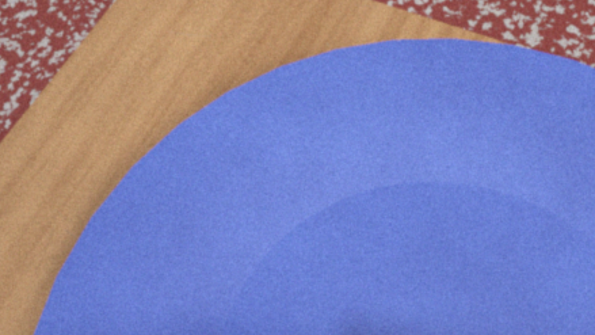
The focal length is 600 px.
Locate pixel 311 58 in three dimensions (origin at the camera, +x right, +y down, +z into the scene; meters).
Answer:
(0.005, -0.039, 0.219)

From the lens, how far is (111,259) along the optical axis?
0.623ft

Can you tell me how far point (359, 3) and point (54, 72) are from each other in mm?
129

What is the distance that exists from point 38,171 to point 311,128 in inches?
4.08

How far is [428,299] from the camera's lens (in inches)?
7.32

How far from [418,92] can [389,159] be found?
0.027 metres

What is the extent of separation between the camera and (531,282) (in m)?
0.186

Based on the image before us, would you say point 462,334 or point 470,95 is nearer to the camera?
point 462,334

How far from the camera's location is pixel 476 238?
0.194m

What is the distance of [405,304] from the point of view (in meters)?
0.186

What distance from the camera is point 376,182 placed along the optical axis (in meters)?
0.207

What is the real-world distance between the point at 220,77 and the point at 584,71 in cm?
13.5

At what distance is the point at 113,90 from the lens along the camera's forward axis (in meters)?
0.241

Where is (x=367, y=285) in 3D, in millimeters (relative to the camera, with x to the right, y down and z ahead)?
(23, 38, 190)

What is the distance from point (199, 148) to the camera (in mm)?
207

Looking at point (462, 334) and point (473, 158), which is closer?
point (462, 334)

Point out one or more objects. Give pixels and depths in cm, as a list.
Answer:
- plate (412, 258): 19.3 cm
